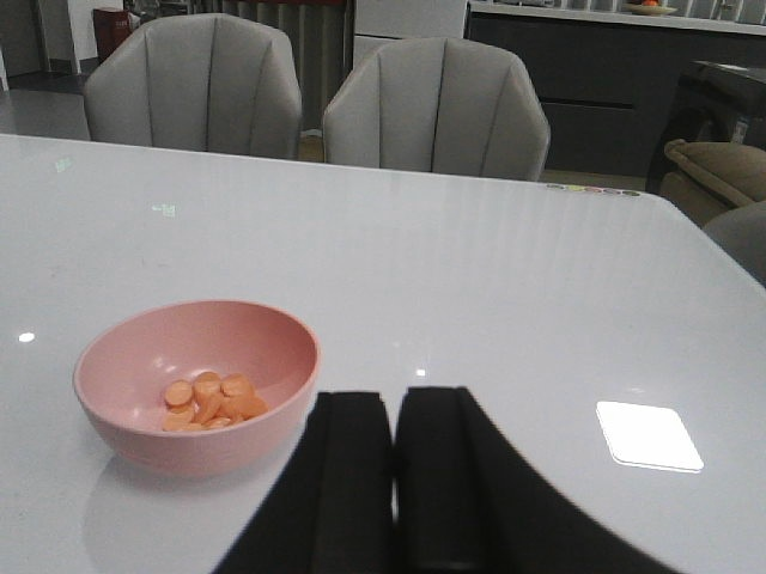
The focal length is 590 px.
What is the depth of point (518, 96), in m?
1.25
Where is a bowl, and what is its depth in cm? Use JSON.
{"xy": [163, 346], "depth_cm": 37.9}
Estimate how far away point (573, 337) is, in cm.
50.6
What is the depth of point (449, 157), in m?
1.34
